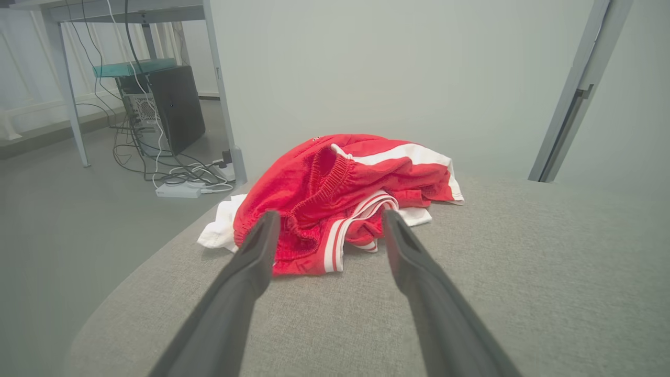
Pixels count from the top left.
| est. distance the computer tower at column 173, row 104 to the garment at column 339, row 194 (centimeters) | 158.9 |
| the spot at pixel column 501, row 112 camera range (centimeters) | 65.5 |
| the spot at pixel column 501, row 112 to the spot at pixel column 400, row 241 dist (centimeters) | 74.1 |
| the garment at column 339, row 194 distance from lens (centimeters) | 26.9 |
